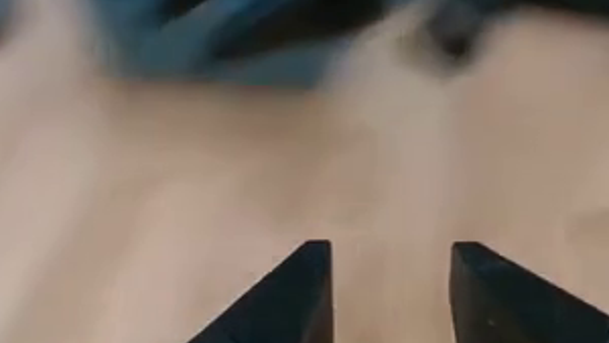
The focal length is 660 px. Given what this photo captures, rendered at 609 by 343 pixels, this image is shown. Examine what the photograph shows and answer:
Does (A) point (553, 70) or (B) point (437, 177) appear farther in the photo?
(A) point (553, 70)

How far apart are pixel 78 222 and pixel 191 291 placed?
0.290ft

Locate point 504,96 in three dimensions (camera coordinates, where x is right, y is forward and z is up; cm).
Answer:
(15.8, 51.0, 5.9)

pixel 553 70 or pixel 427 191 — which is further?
pixel 553 70

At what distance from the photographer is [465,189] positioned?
0.44 metres

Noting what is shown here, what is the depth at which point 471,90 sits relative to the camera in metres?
0.52

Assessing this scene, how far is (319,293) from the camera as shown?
8.4cm

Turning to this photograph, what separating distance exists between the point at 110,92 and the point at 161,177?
0.10 metres

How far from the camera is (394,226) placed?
41.5cm

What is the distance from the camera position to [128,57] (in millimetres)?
478

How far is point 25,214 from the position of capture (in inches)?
16.20

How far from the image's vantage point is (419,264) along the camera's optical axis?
1.297 feet

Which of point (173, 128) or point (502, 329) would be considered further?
point (173, 128)

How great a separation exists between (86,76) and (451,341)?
33.1 centimetres

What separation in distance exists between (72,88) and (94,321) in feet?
0.67

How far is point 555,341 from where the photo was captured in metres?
0.07

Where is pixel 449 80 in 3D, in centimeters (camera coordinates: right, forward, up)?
(11.7, 52.2, 7.3)

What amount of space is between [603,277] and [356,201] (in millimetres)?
160

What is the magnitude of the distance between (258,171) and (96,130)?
0.12 metres

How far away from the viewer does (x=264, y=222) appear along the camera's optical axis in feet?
1.36

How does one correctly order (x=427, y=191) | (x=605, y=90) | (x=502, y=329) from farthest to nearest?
(x=605, y=90), (x=427, y=191), (x=502, y=329)

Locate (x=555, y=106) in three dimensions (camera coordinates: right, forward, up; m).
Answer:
(0.197, 0.505, 0.051)

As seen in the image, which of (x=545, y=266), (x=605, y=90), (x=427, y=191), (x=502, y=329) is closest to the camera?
(x=502, y=329)
